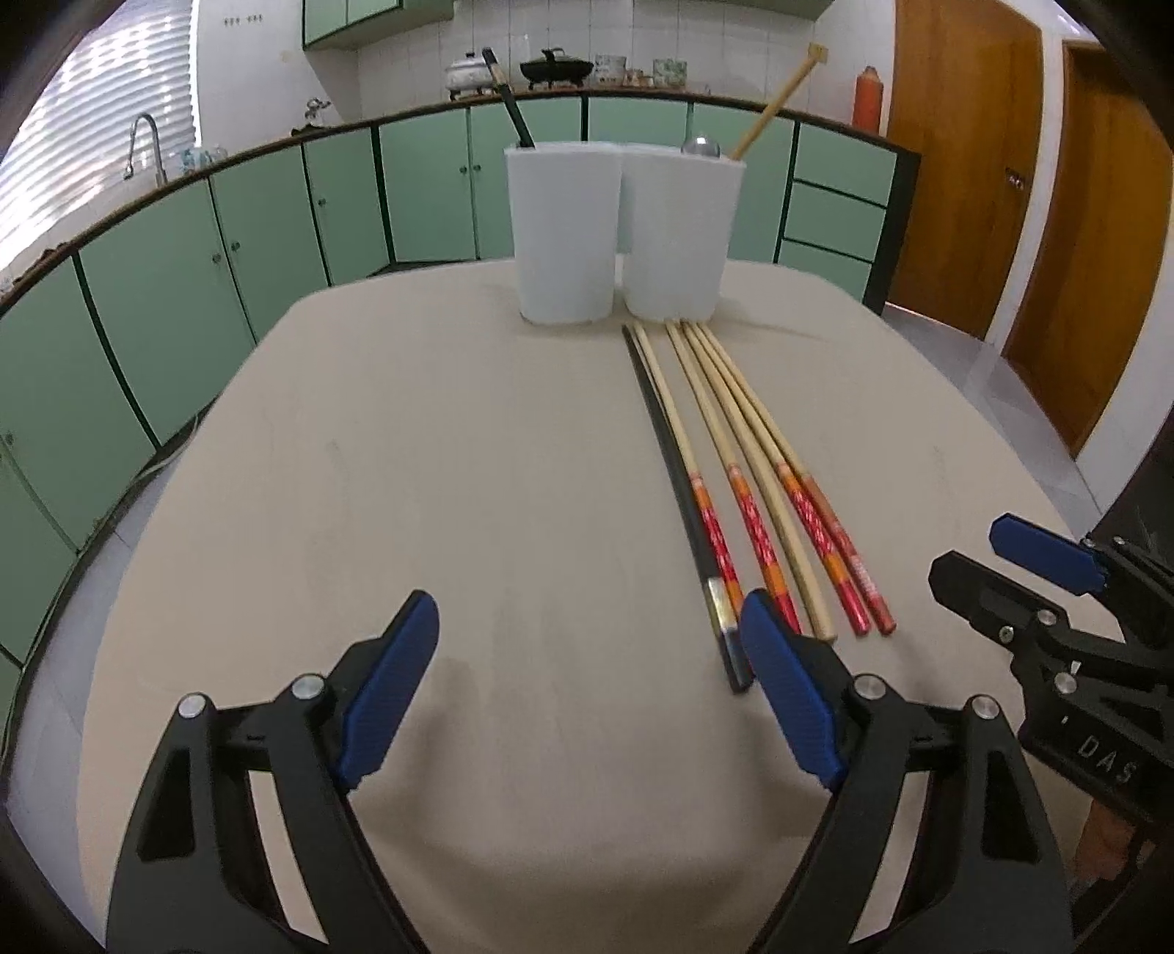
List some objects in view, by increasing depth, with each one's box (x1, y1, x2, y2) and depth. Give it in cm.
1. white plastic cup: [506, 142, 622, 324]; 22.9 cm
2. white plastic cup: [621, 148, 745, 321]; 24.0 cm
3. green cabinet: [211, 147, 327, 341]; 99.3 cm
4. green cabinet: [795, 124, 897, 205]; 108.0 cm
5. green cabinet: [588, 95, 688, 148]; 119.5 cm
6. green cabinet: [303, 130, 390, 285]; 128.7 cm
7. green cabinet: [470, 98, 581, 259]; 131.3 cm
8. green cabinet: [690, 104, 795, 263]; 136.4 cm
9. green cabinet: [379, 109, 475, 262]; 144.3 cm

